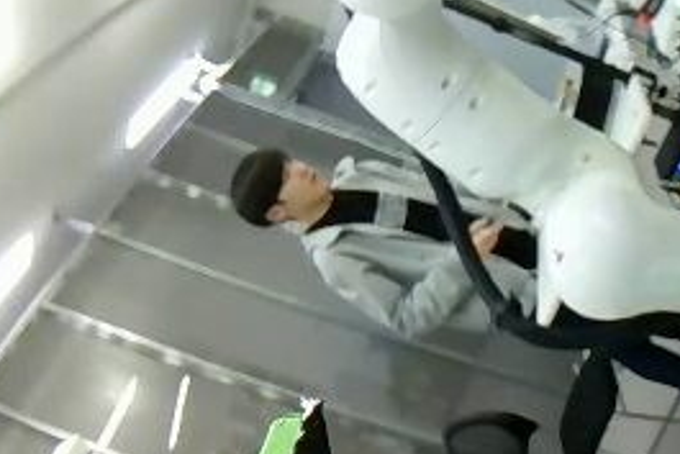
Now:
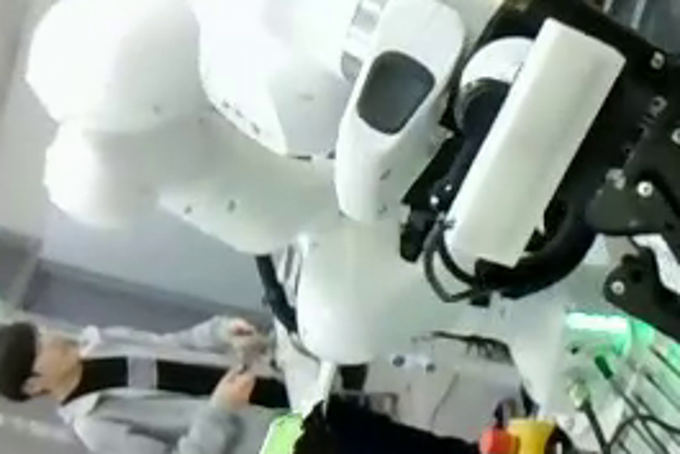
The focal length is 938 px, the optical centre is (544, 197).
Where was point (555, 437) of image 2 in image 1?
out of view
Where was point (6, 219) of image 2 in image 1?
[291, 7]
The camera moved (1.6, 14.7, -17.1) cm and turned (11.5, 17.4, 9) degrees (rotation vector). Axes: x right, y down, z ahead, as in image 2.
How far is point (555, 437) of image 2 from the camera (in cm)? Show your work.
In image 1: out of view, so can't triangulate
Estimated depth ≈ 116.5 cm
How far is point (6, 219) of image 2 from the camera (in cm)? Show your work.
In image 1: (291, 7)
Lens distortion: too large to triangulate
Estimated depth ≈ 495.9 cm
